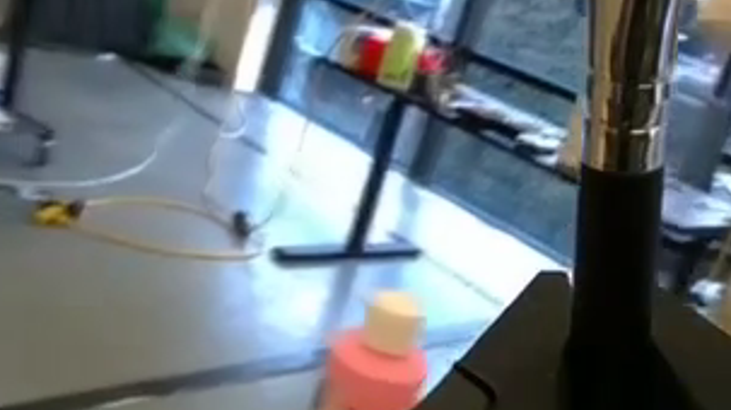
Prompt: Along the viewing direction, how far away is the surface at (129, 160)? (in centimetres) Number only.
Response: 358.0

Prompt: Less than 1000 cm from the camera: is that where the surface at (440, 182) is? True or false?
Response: True.

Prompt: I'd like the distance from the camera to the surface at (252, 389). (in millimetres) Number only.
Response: 2195

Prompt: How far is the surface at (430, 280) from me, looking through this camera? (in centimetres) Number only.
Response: 329.8

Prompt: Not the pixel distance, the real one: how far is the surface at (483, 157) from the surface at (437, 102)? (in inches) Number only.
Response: 72.5

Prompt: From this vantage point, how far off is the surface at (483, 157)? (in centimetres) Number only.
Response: 433.6

